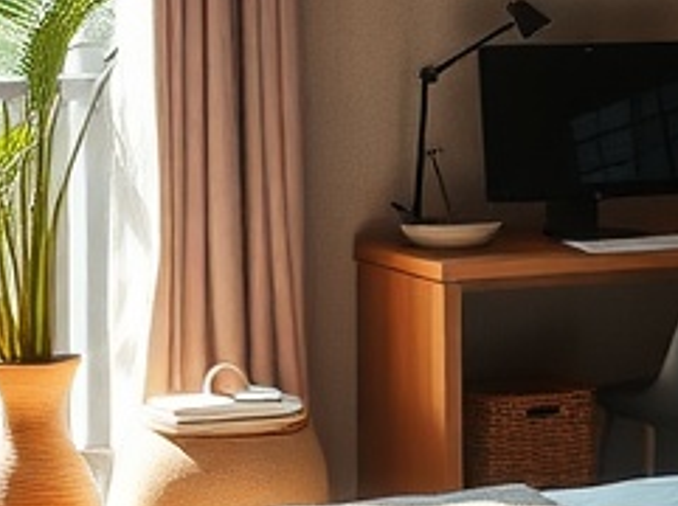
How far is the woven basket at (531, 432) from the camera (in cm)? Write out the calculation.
Edge pixels: (463, 441), (598, 441)
Physical span: about 26.5 cm
Span in the image = 598 - 463 = 135 px
Focal length: about 2630 px
Depth = focal length * physical span / span in the image = 2630 * 26.5 / 135 = 516.3 cm
